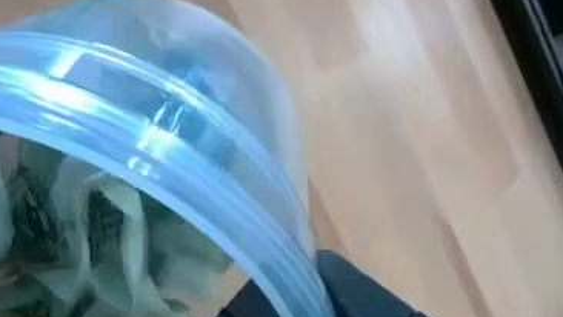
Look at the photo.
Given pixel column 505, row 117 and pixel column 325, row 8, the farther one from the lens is pixel column 505, row 117.
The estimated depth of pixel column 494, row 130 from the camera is 318 millimetres.
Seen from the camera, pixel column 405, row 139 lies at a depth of 265 millimetres.
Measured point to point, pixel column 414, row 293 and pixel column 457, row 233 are 50 millimetres apart.
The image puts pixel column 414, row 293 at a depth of 242 millimetres.
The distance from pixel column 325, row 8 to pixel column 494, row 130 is 141 millimetres.
